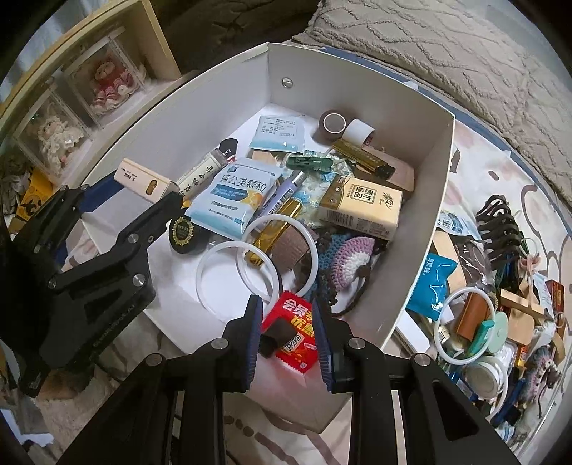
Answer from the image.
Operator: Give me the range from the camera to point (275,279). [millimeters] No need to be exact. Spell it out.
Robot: One hundred ninety-six millimetres
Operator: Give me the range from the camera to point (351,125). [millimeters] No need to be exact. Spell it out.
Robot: Two hundred thirty-six millimetres
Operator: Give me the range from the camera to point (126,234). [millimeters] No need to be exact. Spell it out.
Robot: One hundred two millimetres
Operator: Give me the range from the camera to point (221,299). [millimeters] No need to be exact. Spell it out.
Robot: Two hundred eleven millimetres
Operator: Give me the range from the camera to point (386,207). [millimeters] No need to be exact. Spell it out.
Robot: One hundred eighty-two millimetres
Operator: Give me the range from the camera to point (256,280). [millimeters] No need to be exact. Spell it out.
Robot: Two hundred seventeen millimetres
